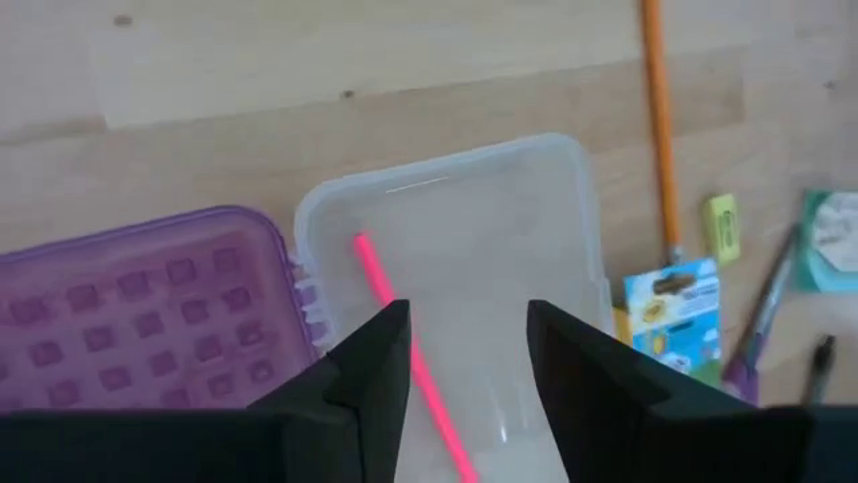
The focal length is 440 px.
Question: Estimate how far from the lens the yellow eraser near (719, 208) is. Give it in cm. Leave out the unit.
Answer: 27.5

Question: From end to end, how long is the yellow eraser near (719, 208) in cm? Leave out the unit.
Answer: 4.5

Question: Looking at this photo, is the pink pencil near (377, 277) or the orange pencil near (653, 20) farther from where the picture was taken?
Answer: orange pencil

